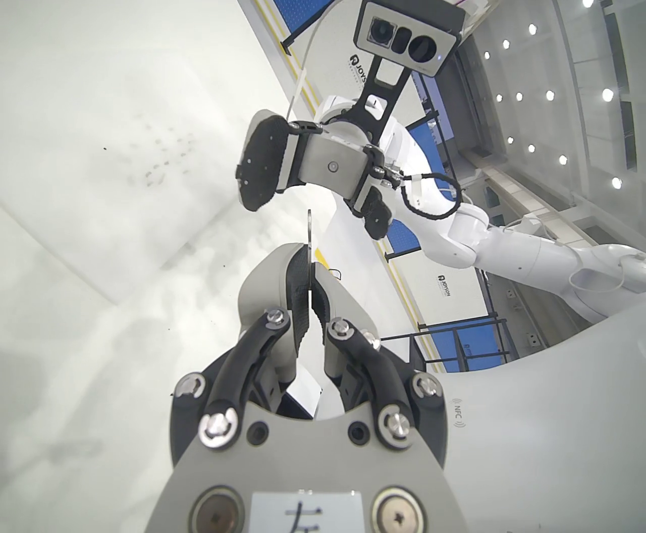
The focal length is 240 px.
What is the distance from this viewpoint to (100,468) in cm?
15.7

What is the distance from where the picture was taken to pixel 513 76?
14.732 ft

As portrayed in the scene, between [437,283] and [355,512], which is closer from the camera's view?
[355,512]

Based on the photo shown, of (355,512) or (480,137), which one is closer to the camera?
(355,512)

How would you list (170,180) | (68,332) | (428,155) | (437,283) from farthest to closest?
(437,283)
(428,155)
(170,180)
(68,332)

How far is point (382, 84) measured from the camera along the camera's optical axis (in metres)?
0.206

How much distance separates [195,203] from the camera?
0.933ft

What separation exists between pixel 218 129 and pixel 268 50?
2675 millimetres

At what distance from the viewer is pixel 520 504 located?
0.219 m

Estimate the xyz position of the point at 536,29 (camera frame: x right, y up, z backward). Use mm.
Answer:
(3928, 4191, -3622)

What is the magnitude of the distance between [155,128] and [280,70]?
2743mm

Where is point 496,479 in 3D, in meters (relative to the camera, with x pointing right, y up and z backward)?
(0.201, -0.235, -0.242)

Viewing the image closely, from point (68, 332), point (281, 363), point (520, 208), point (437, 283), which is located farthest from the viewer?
point (520, 208)

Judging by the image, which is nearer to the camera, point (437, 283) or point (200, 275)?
point (200, 275)

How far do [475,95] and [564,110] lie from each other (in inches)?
71.87

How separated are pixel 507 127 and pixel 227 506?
7479 millimetres

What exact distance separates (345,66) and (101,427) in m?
3.396

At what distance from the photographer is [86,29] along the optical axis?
0.209 meters

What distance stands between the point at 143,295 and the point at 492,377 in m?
0.446

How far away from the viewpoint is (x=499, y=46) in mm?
4436

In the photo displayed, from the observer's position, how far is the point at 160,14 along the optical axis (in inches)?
11.74

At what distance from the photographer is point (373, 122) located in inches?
8.95

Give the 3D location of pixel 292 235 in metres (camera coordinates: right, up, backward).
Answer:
(-0.041, 0.060, -0.465)
